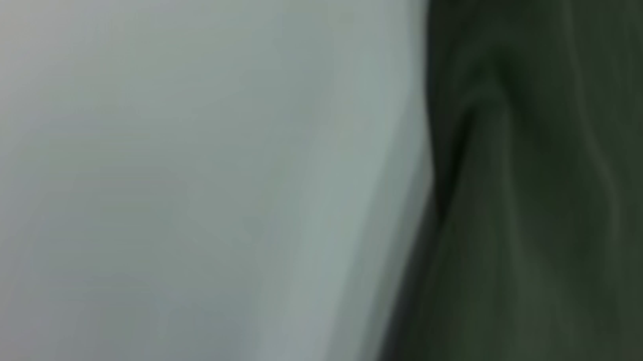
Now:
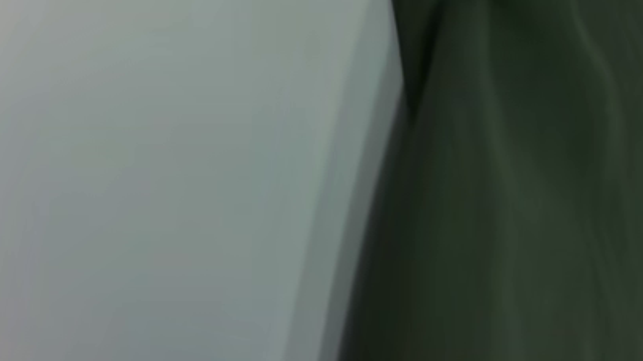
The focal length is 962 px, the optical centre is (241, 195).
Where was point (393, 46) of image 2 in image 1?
[427, 147]
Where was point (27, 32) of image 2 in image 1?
[139, 119]
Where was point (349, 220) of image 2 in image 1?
[383, 299]
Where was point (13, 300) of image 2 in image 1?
[114, 343]
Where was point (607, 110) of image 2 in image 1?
[609, 217]
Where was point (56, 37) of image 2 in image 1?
[161, 124]
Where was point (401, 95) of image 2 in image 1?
[431, 191]
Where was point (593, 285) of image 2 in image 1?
out of view
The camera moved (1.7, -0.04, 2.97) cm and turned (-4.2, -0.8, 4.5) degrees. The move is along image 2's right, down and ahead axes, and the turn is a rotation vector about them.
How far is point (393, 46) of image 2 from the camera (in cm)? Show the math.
Match in image 1: (427, 147)
Lens distortion: small
Without the rotation = (427, 147) rotated by (4.2, 0.8, -4.5) degrees = (435, 61)
Shift in x = 435 - 393 = 42 px
Pixels from centre = 435 - 241 = 194 px
Depth = (focal length * move right - pixels from centre * move ahead) / shift = (962 * 1.7 - 194 * 2.97) / 42 = (1635.4 - 576.18) / 42 = 1059.22 / 42 = 25.2 cm
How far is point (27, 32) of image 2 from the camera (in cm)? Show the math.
Match in image 1: (139, 119)
Lens distortion: small
Without the rotation = (139, 119) rotated by (4.2, 0.8, -4.5) degrees = (143, 56)
Shift in x = 143 - 27 = 116 px
Pixels from centre = 143 - 241 = -98 px
Depth = (focal length * move right - pixels from centre * move ahead) / shift = (962 * 1.7 - (-98) * 2.97) / 116 = (1635.4 - (-291.06)) / 116 = 1926.46 / 116 = 16.6 cm
